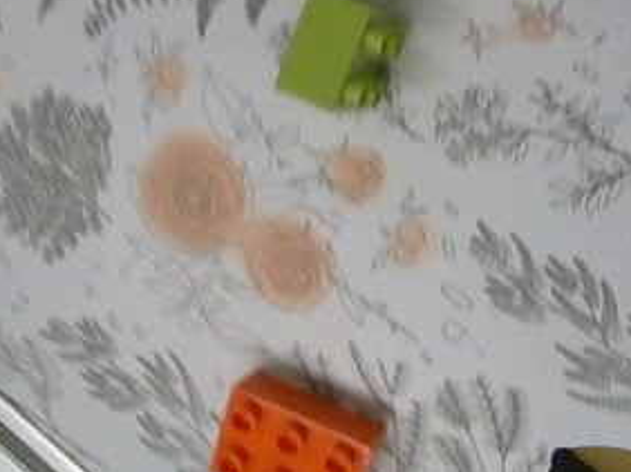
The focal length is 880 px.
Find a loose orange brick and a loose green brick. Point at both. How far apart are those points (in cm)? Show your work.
Loose orange brick: at (298, 446), depth ≈ 26.6 cm
Loose green brick: at (338, 48), depth ≈ 24.4 cm
Gap in the image plane ≈ 11.9 cm
Depth gap = 26.6 − 24.4 = 2.2 cm
Distance = √(gap in the image plane² + depth gap²) = √(11.9² + 2.2²) = 12.1 cm
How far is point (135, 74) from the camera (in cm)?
30.8
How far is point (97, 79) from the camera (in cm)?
31.5
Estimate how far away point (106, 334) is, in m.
0.320
